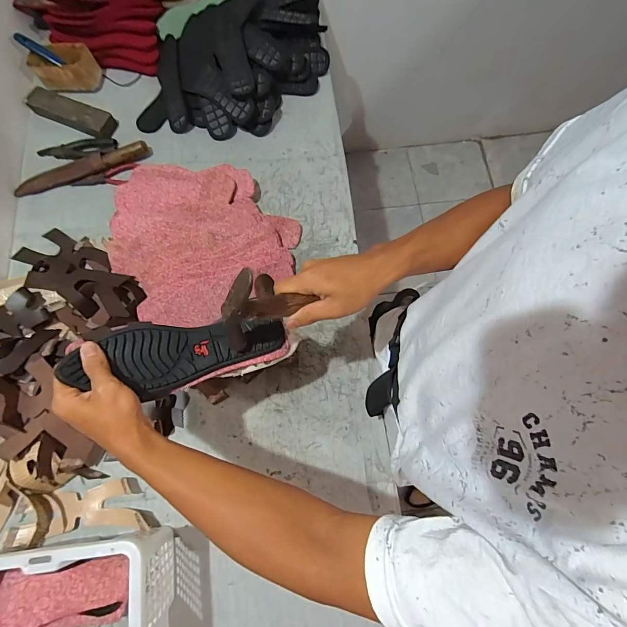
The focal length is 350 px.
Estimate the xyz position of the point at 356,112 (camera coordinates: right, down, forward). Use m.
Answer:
(0.169, -0.790, 1.364)

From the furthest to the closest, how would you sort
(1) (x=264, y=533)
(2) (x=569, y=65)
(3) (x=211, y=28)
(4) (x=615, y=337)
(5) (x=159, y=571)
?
(2) (x=569, y=65) > (3) (x=211, y=28) > (5) (x=159, y=571) > (1) (x=264, y=533) > (4) (x=615, y=337)

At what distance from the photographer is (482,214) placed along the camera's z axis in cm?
39.2

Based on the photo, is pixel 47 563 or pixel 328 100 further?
pixel 328 100

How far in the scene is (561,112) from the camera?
141.8 centimetres

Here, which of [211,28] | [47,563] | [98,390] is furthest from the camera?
[211,28]

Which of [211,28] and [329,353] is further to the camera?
[211,28]

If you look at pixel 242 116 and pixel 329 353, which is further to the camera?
pixel 242 116

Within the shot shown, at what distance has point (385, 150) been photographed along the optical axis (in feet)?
5.081

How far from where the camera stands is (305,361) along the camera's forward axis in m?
0.620

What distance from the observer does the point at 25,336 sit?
23.29 inches

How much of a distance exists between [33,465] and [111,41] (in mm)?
860

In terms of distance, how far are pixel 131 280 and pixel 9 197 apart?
0.335m

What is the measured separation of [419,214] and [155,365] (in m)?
1.341

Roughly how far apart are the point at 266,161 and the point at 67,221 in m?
0.422

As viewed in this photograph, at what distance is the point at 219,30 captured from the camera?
0.745m

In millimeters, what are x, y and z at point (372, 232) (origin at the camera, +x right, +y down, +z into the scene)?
(234, -322, 1377)

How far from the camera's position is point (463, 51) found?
3.841ft

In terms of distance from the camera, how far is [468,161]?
1.518 m

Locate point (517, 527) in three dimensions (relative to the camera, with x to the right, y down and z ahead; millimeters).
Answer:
(132, 139, 225)

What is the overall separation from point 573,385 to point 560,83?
161.4 centimetres

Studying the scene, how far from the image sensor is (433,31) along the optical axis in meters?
1.150

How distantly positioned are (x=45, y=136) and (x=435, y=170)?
1.384 meters
